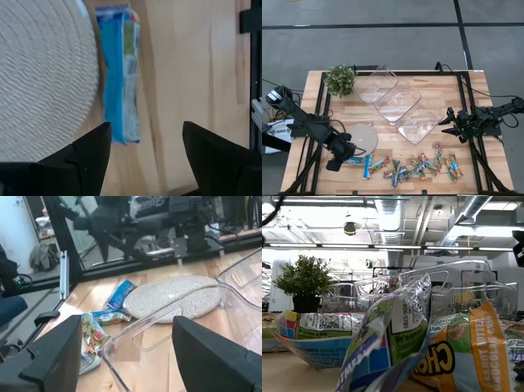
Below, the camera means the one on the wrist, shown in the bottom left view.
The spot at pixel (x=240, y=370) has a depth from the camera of 6.8 cm.
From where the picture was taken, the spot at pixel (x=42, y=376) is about 6.0 cm away.
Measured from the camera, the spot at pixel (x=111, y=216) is 54.0 cm away.
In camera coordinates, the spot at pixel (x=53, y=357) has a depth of 6.9 cm.
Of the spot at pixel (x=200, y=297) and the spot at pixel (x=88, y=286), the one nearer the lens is the spot at pixel (x=200, y=297).
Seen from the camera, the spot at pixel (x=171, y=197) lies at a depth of 65.2 cm.
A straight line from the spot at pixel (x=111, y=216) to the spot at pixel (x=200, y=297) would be 23.5 cm long.
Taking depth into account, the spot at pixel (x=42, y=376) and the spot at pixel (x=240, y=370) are 4.6 cm apart.
